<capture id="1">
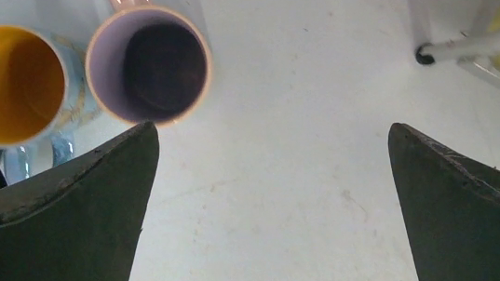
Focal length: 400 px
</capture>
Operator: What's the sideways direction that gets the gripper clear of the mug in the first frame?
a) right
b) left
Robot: a)
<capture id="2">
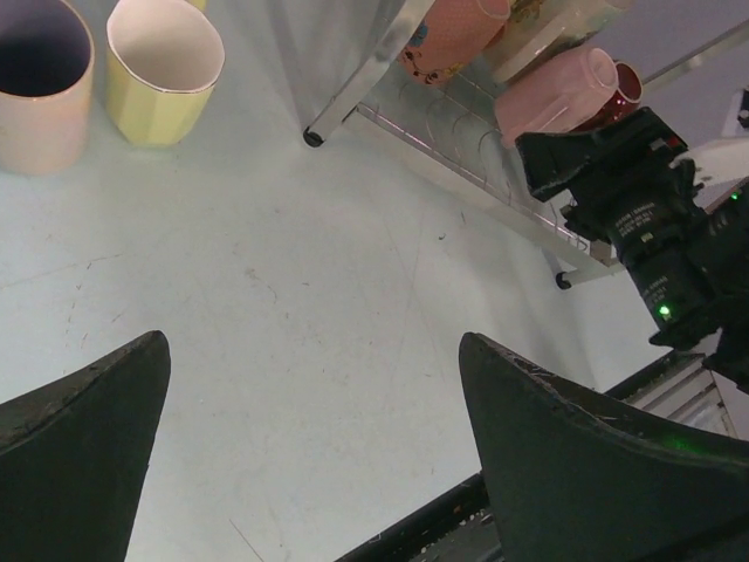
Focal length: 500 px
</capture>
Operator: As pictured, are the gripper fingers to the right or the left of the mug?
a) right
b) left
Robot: a)
